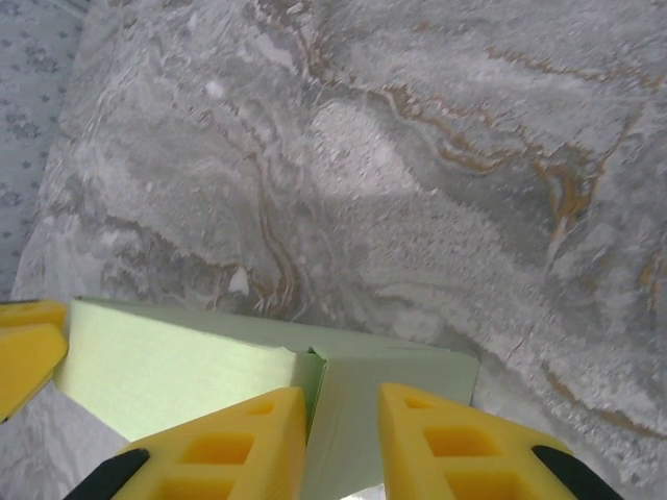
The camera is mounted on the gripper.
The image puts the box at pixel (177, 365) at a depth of twelve centimetres.
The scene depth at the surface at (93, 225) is forty-six centimetres.
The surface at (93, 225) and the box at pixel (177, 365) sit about forty-one centimetres from each other.
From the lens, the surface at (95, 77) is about fifty-six centimetres away.
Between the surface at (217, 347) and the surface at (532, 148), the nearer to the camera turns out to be the surface at (217, 347).
